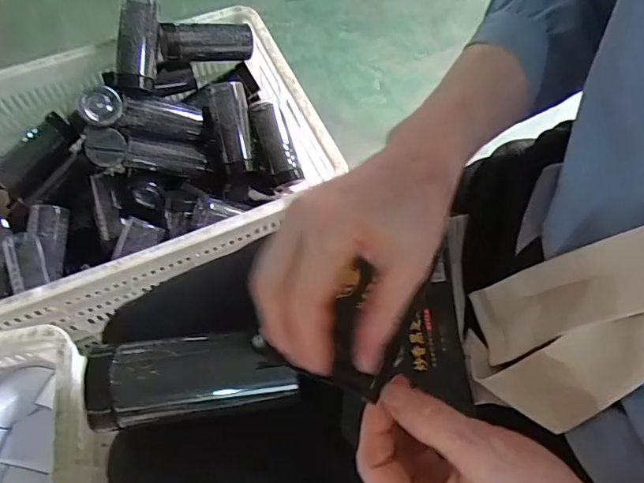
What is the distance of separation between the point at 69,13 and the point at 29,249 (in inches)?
29.32

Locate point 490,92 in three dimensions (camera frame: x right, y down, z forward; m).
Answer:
(0.106, -0.093, 0.310)

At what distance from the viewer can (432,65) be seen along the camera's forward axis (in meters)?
1.29

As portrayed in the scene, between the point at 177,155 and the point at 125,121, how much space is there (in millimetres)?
98

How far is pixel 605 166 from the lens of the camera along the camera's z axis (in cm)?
27.1

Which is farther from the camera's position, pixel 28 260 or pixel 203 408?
pixel 28 260

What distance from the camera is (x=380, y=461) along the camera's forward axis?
26.0 centimetres

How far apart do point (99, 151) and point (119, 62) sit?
0.17 meters

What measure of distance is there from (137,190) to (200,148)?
0.426ft

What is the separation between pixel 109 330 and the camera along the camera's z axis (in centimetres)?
45.9

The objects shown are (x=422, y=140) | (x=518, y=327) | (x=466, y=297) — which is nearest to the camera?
(x=422, y=140)

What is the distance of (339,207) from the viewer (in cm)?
25.2

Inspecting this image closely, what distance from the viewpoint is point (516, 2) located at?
1.107 ft

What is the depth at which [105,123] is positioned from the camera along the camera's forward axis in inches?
30.09

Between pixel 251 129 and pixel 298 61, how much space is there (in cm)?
48.2

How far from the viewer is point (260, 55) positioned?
88.2 cm

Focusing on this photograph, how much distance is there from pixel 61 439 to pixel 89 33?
43.38 inches

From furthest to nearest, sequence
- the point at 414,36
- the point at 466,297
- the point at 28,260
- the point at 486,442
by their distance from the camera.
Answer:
the point at 414,36 > the point at 28,260 > the point at 466,297 > the point at 486,442

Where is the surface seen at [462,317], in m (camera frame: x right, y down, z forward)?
(0.117, 0.063, 0.410)

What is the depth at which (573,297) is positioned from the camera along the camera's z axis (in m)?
0.30

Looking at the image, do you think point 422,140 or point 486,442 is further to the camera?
point 422,140

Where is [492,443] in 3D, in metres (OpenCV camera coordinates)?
(0.083, 0.099, 0.242)
